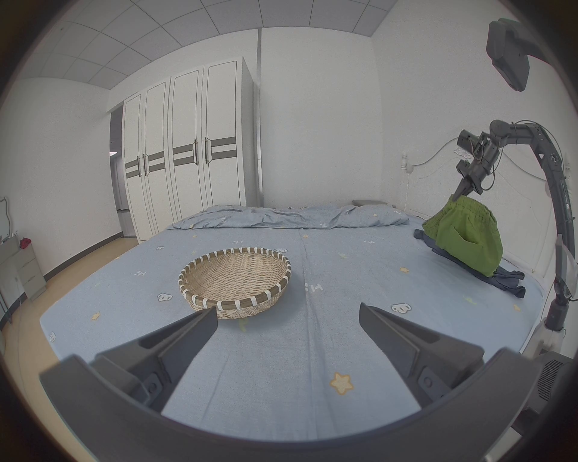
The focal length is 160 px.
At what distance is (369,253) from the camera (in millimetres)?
580

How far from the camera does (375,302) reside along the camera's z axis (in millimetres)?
331

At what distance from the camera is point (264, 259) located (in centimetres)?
47.5

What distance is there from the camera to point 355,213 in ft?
3.204

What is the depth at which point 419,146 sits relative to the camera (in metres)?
0.996

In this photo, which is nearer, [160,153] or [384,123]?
[160,153]

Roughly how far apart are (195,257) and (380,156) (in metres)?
2.212

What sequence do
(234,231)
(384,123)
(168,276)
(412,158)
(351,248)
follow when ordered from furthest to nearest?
(384,123), (412,158), (234,231), (351,248), (168,276)

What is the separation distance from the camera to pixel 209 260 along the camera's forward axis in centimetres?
44.0

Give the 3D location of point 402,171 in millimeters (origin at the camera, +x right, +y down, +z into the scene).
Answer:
(1149, -604, 1303)

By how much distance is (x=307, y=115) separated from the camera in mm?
1585

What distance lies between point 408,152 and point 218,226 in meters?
1.762

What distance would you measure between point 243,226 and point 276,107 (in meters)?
1.578

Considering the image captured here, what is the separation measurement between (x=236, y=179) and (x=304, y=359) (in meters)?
1.407

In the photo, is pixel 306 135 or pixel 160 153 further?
pixel 306 135

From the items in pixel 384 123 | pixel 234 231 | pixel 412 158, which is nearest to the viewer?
pixel 234 231

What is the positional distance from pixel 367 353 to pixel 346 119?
2.163 meters

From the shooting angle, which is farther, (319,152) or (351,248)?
(319,152)

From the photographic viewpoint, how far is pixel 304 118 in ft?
5.246

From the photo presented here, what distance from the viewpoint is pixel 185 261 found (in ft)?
1.742

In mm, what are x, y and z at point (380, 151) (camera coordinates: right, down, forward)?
(1181, -1023, 1701)

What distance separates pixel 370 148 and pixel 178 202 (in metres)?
2.307

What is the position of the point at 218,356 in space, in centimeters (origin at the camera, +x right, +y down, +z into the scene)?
(-12.4, 22.2, 21.3)
